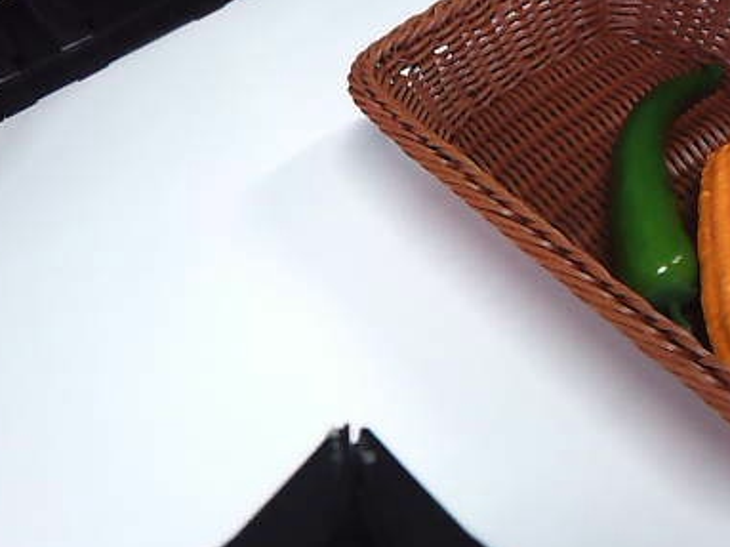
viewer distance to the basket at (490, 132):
46.2 cm.
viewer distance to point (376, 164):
48.6 cm.
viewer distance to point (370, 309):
42.4 cm.
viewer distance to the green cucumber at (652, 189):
37.7 cm.
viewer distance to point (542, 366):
38.5 cm.
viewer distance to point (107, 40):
59.0 cm.
